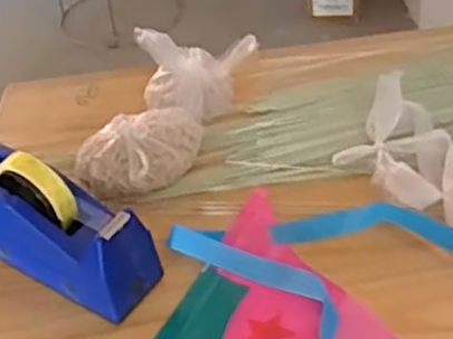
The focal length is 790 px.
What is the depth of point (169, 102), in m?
0.856
